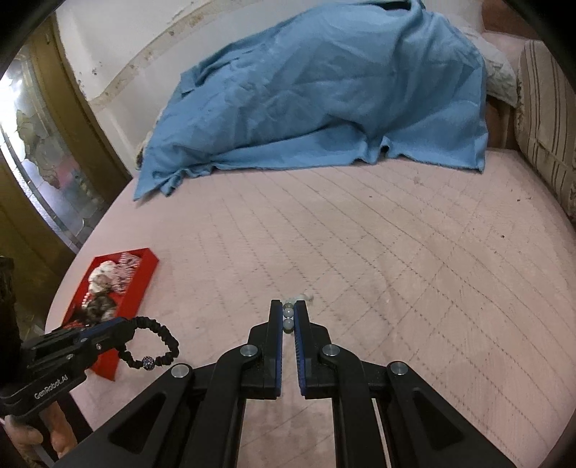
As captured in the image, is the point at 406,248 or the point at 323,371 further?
the point at 406,248

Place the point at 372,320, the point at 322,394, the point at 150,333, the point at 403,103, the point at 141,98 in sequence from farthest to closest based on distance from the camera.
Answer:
the point at 141,98, the point at 403,103, the point at 150,333, the point at 372,320, the point at 322,394

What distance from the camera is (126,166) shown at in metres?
1.013

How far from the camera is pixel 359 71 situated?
294mm

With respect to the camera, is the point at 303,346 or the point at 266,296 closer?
the point at 303,346

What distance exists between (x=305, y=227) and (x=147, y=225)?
15.73 inches

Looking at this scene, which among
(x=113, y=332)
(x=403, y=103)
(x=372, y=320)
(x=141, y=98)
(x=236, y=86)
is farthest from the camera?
(x=141, y=98)

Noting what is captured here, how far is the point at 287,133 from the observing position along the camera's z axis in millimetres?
434

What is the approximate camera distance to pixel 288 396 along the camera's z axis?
169 mm

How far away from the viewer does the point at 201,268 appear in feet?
1.022

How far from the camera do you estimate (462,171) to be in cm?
28.3

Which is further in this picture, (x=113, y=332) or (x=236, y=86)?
(x=236, y=86)

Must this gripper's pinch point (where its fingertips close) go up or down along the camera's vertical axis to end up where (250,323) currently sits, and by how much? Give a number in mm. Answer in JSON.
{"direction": "down", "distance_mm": 47}

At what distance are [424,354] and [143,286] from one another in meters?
0.397

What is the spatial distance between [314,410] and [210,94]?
2.330ft

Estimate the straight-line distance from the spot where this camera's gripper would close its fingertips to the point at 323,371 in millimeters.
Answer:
64

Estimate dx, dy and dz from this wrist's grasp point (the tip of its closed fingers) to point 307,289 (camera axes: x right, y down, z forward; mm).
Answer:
(24, 10, 114)

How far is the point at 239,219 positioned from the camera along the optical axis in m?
0.362

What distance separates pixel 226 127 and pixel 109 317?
18.18 inches

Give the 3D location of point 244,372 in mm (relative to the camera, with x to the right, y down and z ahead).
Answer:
(-14, 43, 66)

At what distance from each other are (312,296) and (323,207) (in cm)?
14.3

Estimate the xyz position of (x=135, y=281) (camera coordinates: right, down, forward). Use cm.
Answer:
(-24.0, 5.3, 29.4)

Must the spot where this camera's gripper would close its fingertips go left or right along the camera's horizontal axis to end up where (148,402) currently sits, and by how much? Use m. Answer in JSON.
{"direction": "left", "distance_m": 0.042}

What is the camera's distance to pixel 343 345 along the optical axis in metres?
0.189

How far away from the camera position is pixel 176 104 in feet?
1.997

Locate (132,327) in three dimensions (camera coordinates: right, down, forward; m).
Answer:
(-0.130, 0.067, 0.147)

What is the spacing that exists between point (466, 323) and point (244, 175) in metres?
0.476
